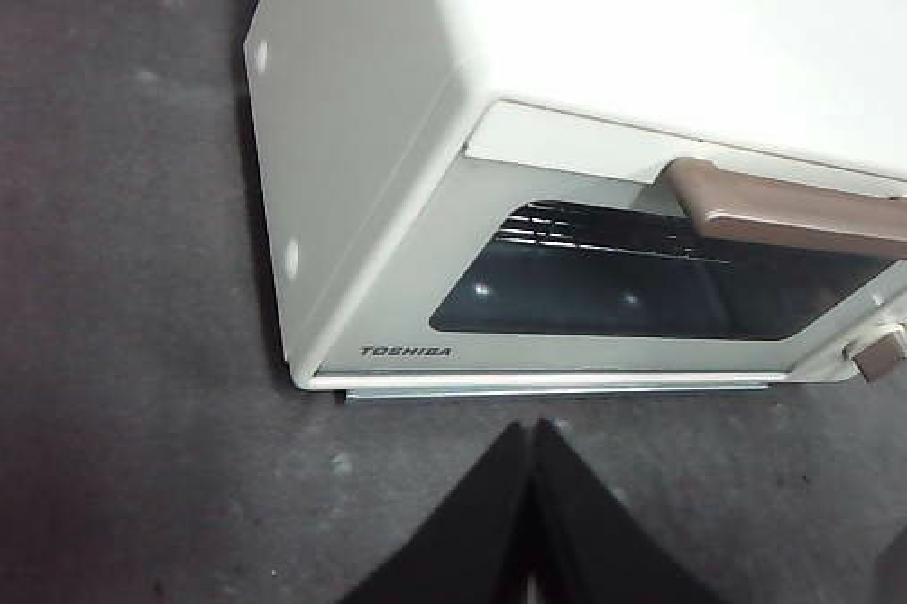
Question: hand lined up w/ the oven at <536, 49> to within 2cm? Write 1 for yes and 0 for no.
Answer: 0

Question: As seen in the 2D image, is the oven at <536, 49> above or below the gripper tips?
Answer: Above.

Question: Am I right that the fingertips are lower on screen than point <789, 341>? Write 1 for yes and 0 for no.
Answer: 1.

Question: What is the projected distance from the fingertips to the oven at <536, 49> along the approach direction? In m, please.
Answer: 0.143m.

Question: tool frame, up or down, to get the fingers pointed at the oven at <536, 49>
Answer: Up.

